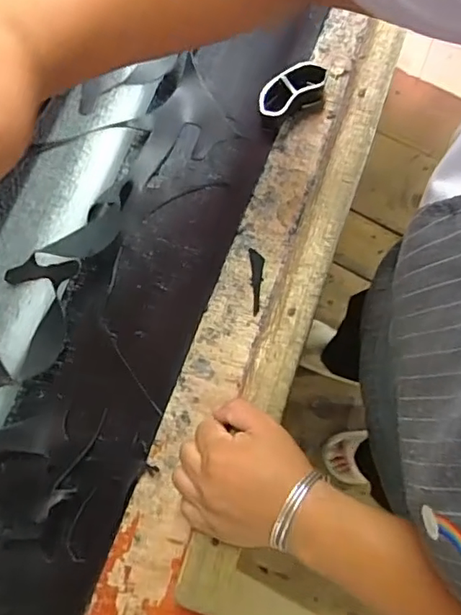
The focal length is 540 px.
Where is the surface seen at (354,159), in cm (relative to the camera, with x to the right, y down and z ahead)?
(11.6, -13.8, 49.2)

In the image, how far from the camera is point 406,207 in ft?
4.677

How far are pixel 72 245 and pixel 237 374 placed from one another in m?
0.192

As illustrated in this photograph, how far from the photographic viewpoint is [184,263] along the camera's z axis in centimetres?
53.4

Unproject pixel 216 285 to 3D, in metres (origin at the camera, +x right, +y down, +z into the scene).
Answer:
(-0.013, -0.021, 0.518)

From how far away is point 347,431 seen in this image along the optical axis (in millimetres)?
1318

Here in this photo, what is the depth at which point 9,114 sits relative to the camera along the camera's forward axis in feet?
0.824

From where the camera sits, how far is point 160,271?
0.536 metres

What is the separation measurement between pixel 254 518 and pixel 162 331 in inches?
7.74

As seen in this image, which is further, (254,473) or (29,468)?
(29,468)

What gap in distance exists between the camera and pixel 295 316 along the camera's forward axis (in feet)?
1.535

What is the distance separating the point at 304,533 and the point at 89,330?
0.274m

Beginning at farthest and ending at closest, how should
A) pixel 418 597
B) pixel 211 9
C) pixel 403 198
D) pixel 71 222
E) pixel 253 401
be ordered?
pixel 403 198 > pixel 71 222 > pixel 253 401 > pixel 418 597 > pixel 211 9

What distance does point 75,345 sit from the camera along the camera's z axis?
1.734 feet

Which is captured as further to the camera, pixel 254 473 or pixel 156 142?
pixel 156 142

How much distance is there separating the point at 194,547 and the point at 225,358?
0.158m

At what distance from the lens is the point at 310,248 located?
481mm

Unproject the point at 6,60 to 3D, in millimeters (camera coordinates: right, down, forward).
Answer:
(-109, -121, 264)

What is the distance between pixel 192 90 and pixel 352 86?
17.4 centimetres

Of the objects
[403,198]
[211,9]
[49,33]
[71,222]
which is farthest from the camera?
[403,198]

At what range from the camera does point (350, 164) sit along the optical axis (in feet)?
1.616

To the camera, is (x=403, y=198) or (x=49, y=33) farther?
(x=403, y=198)

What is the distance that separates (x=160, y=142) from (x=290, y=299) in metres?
0.226
